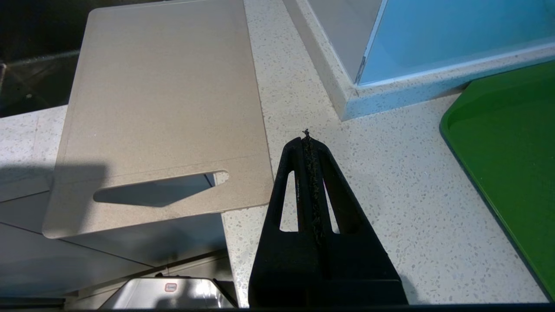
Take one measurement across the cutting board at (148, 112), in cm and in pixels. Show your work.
Physical size ≈ 24.4 cm
Endpoints: (64, 126), (258, 94)
Size in the image = sqrt((258 - 64)^2 + (126 - 94)^2) = 197 px
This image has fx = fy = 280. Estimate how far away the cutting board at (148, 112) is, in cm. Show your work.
Depth = focal length * physical size / size in the image = 280 * 24.4 / 197 = 34.7 cm
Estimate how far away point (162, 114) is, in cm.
35.4
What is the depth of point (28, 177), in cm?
31.8
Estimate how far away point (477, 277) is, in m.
0.265
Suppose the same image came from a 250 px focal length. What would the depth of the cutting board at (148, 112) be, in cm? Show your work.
Depth = focal length * physical size / size in the image = 250 * 24.4 / 197 = 31.0 cm
